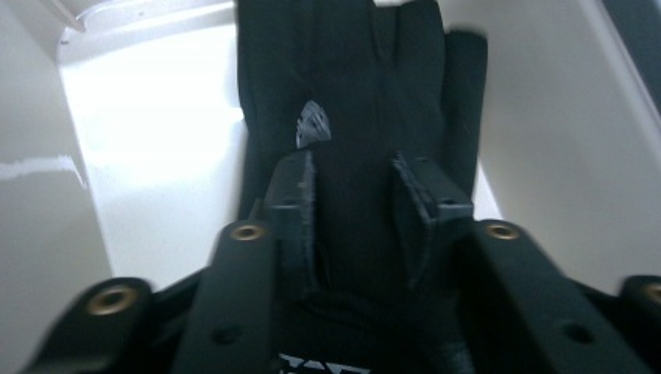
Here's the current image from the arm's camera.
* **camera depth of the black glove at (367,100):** 12.2cm
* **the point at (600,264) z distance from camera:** 12.4cm
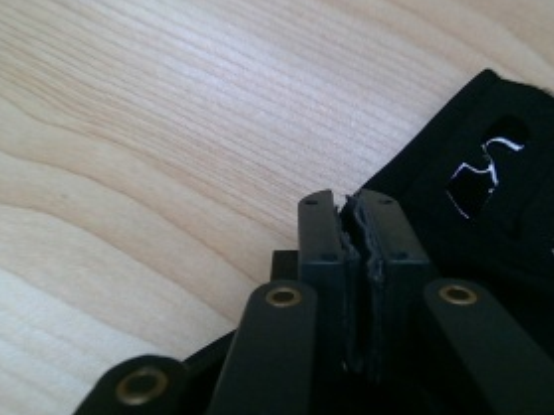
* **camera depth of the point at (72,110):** 13.7cm
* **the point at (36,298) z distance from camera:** 12.5cm
